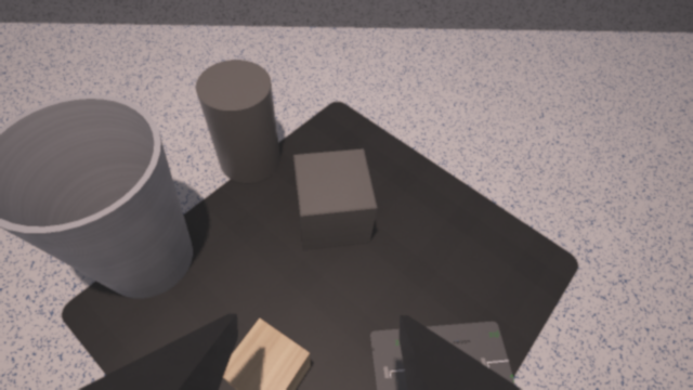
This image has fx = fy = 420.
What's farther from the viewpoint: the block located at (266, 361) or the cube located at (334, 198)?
the cube
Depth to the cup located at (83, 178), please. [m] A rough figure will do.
approximately 0.25 meters
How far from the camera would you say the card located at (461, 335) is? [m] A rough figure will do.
approximately 0.27 meters
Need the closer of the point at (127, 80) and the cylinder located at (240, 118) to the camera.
the cylinder located at (240, 118)
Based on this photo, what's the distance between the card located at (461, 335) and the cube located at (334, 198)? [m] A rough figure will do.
approximately 0.12 meters
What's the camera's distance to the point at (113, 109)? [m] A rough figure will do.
approximately 0.22 meters
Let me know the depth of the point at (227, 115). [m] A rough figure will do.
approximately 0.27 meters
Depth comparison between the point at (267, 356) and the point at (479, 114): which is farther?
the point at (479, 114)
